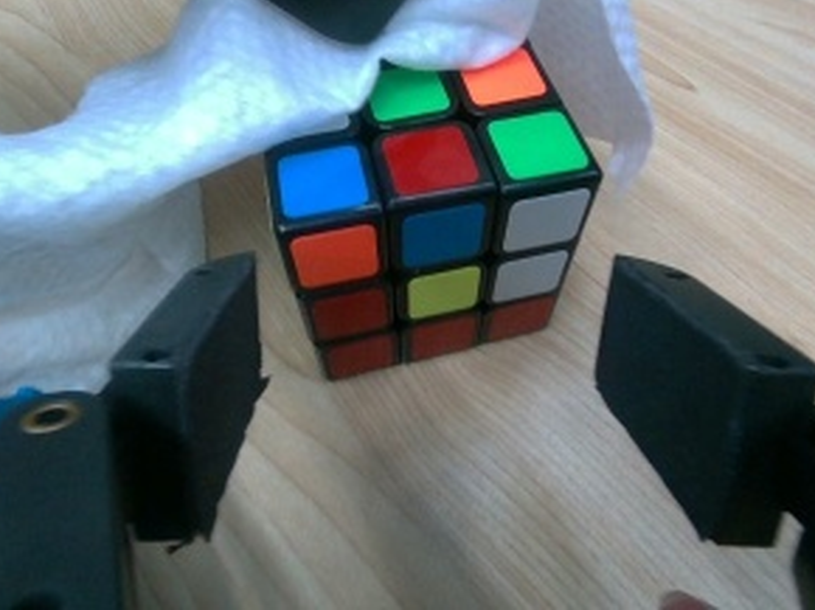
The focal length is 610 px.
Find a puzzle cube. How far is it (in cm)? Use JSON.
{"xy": [459, 175], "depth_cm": 10.1}
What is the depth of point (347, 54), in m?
0.11
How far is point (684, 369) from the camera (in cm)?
7.7
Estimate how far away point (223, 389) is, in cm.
8.0
